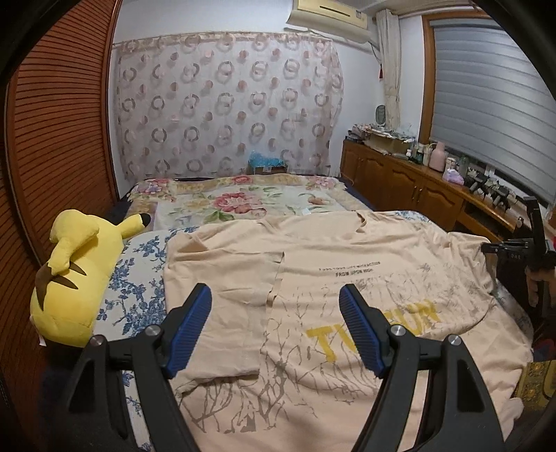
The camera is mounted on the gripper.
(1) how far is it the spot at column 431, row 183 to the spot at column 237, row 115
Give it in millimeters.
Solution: 1750
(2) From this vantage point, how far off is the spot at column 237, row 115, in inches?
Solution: 70.5
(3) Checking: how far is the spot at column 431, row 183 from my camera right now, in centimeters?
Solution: 117.7
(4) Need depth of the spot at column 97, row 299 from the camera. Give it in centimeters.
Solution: 33.3
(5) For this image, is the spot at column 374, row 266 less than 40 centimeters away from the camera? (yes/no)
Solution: Yes.
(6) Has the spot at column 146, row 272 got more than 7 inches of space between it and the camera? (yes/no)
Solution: Yes.
